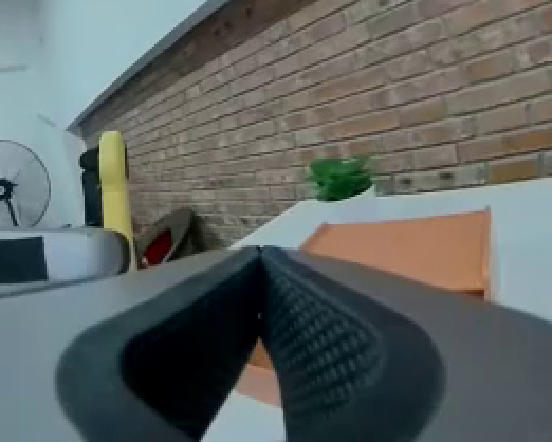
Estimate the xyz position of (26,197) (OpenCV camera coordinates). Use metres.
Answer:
(-2.114, -0.039, 2.392)

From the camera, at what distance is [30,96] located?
245.3 cm

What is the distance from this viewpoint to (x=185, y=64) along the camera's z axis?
4.150 ft

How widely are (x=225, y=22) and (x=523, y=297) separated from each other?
1.15 meters

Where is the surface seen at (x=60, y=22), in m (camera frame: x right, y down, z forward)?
(-1.778, -1.447, 1.906)

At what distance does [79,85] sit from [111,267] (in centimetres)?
247.4

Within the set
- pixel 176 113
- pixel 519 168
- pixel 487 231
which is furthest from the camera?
pixel 176 113

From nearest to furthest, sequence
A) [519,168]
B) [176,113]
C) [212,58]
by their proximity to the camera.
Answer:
1. [519,168]
2. [212,58]
3. [176,113]

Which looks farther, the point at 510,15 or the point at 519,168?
the point at 519,168

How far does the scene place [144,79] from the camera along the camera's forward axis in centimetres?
155.6

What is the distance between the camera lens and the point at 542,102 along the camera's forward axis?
0.55 meters

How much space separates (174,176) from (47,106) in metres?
2.03

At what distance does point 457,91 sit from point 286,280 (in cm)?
75.3

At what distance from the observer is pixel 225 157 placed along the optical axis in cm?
133.8

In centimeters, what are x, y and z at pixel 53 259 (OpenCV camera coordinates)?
(-9.5, 2.3, 13.0)

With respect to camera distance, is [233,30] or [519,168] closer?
[519,168]

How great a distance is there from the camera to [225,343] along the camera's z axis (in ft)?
0.34

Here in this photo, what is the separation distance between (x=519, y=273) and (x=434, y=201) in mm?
299

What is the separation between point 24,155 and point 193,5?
2386mm

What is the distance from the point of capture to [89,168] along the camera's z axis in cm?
236.7

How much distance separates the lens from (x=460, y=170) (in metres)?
0.74

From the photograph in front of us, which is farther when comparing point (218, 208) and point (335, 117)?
point (218, 208)

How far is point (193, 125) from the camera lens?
4.623 feet
